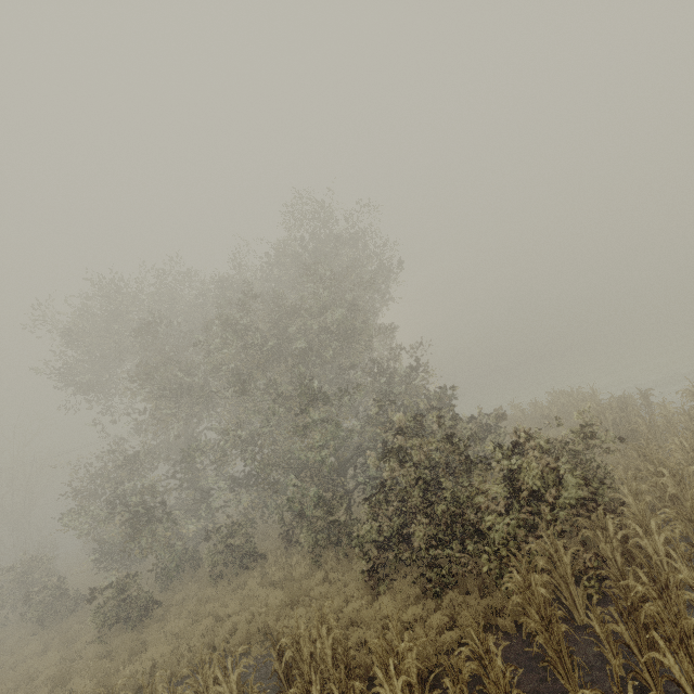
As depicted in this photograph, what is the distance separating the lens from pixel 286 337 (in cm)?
1475

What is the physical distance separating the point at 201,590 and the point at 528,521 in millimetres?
14188

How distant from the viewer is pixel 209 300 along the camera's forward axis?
20812 mm

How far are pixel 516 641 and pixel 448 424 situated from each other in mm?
6177

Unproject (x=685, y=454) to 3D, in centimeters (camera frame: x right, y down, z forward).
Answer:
(979, 312, 1002)

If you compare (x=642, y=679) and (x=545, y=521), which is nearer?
(x=642, y=679)

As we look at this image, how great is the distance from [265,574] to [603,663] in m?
12.5

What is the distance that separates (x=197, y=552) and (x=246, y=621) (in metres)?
7.69

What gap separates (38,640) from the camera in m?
15.8

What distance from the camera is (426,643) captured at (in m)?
7.39

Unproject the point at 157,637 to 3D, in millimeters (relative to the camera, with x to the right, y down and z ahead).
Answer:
(-6710, 10286, 12305)

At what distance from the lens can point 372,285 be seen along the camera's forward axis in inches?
659

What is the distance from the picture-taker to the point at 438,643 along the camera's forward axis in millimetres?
7387

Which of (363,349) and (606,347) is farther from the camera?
(606,347)

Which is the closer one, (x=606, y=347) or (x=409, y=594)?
(x=409, y=594)

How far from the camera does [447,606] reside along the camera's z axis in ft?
27.8

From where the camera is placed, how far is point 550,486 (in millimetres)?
8328

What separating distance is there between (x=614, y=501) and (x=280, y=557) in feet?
40.3

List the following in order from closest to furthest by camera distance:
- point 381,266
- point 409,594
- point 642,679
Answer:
point 642,679 < point 409,594 < point 381,266

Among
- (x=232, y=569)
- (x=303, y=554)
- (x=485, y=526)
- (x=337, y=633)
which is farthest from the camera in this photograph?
(x=232, y=569)

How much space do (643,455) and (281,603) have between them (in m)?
12.2
